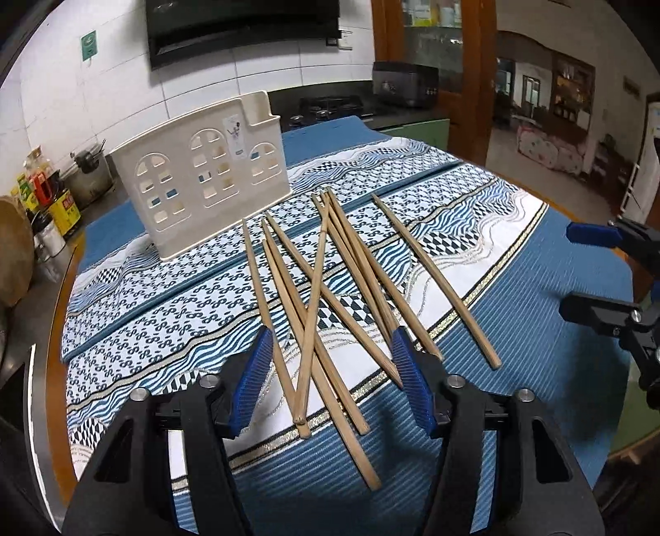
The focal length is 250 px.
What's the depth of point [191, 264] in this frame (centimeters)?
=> 24.1
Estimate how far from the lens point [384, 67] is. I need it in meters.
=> 0.902
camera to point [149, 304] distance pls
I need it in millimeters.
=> 203
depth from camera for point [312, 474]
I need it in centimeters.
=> 11.0
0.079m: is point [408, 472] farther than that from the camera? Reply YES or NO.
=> YES
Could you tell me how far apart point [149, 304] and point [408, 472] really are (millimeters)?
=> 259
